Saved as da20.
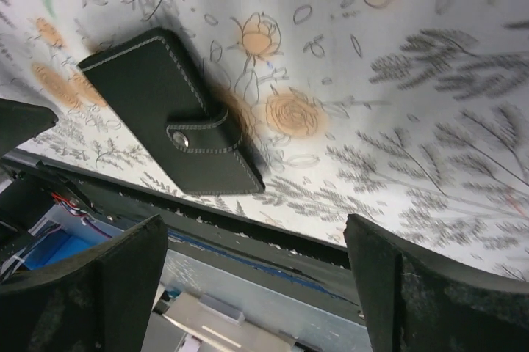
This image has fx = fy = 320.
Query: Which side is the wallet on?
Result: left
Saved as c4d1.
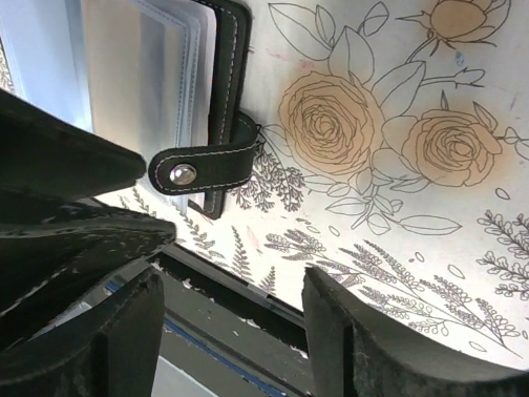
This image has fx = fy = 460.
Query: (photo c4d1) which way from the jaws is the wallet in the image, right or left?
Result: left
